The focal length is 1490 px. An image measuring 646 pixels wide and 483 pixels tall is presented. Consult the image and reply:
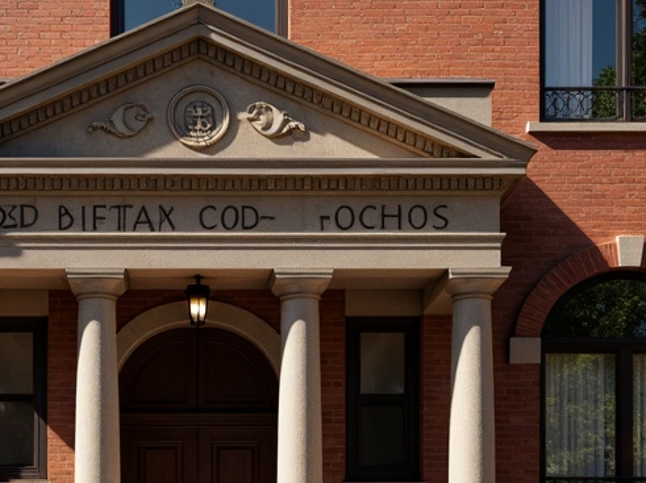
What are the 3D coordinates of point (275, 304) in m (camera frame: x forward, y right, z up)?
(15.58, -0.50, -0.66)

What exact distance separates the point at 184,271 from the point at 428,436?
3.32 meters

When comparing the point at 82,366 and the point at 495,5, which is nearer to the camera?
the point at 82,366

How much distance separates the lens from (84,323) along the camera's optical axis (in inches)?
540

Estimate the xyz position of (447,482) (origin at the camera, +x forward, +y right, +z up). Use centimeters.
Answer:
(1471, 123, -238)

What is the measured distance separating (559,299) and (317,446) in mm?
3413

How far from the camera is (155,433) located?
51.6 feet

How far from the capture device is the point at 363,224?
14.1 meters

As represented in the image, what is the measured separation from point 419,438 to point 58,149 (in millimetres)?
4861

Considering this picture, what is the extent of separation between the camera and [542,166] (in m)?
15.8

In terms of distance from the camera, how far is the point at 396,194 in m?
14.2

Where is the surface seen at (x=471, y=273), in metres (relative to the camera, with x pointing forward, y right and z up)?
(14.02, 1.38, -0.30)

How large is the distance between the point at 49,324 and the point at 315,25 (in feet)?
13.8

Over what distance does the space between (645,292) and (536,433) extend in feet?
6.41

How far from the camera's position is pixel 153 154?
1396 cm

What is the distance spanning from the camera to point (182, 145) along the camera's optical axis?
551 inches

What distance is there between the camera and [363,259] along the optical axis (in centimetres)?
1404

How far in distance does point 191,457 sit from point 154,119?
385 centimetres

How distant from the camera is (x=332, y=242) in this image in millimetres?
13991
